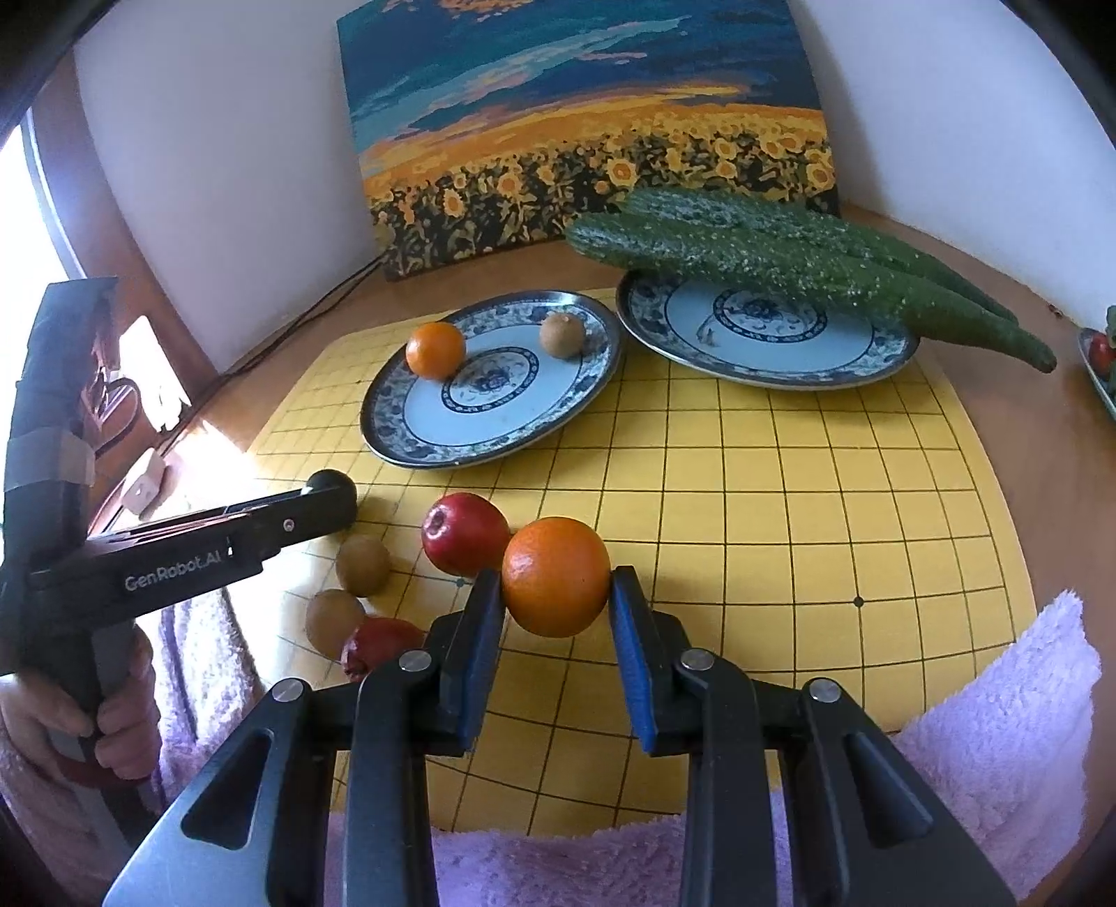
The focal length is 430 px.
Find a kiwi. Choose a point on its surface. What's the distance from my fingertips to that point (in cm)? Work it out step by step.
Where the fingertips would meet: pixel (562, 586), depth ≈ 12.9 cm
Kiwi: pixel (563, 332), depth ≈ 20.7 cm
Forward = object depth − fingertip depth = 20.7 − 12.9 = 7.8 cm
Right of the fingertips ≈ 0.1 cm
Down from the fingertips ≈ -10.4 cm
Distance = √(forward² + right² + down²) = √(7.8² + 0.1² + (-10.4)²) = 13.0 cm
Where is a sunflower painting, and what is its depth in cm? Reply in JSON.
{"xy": [501, 121], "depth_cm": 31.7}
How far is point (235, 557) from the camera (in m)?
0.095
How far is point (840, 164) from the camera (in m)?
0.302
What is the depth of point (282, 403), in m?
0.301
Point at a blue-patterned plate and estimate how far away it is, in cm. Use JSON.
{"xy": [509, 395], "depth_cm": 21.4}
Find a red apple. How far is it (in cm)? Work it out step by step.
Pixel: (466, 536)
Opposite edges: (451, 573), (478, 496)
Span in pixels = √((478 − 451)² + (573 − 496)²) = 82 px
Physical span ≈ 2.8 cm
Depth = focal length × physical span / span in pixels = 430 × 2.8 / 82 = 14.7 cm
